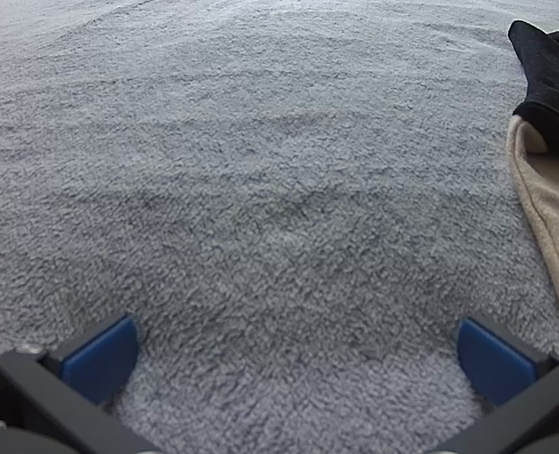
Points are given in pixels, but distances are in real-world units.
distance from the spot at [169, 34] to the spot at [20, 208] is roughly 0.217m
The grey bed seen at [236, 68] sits 0.296m from the camera.
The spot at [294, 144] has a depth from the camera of 0.225m.
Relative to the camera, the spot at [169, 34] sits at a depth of 0.358m.
